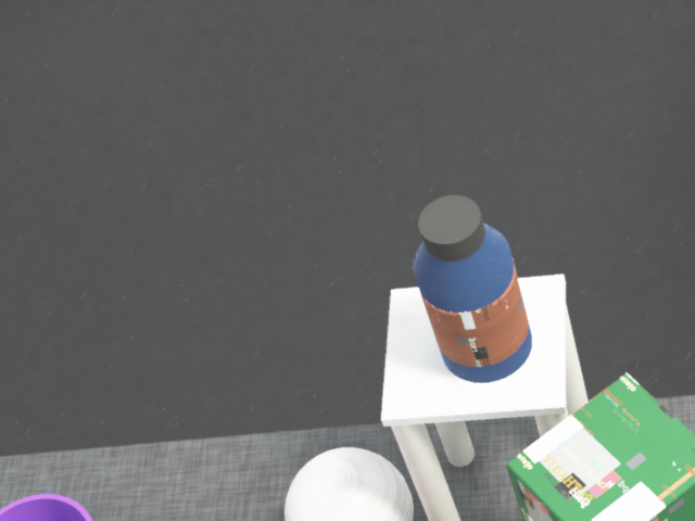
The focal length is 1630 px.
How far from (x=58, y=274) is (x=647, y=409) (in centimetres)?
146.6

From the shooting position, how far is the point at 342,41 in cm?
226.8

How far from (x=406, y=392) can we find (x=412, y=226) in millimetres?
1194

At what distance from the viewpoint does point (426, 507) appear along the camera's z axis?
900mm

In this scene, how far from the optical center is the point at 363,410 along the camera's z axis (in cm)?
186.7

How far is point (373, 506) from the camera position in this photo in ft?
2.981

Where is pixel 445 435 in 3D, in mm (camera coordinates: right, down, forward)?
(58, 104, 963)

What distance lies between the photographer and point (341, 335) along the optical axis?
194.3 cm

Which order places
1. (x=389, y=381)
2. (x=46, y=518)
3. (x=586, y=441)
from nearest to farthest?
(x=586, y=441) → (x=389, y=381) → (x=46, y=518)

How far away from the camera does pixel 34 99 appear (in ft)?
7.704

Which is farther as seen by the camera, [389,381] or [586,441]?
[389,381]

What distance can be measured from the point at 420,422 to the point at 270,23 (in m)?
1.563

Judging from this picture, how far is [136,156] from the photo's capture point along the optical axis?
2222mm

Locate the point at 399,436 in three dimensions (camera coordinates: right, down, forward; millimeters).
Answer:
(27, 91, 845)

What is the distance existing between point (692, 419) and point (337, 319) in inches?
39.94

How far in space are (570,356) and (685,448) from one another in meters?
0.171

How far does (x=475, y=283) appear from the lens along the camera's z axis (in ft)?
2.535

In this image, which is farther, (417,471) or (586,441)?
(417,471)

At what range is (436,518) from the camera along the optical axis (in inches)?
35.64

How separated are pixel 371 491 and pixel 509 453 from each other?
11.3 centimetres

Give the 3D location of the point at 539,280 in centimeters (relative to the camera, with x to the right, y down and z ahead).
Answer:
(10.1, 1.1, 86.2)

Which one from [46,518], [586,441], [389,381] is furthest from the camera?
[46,518]
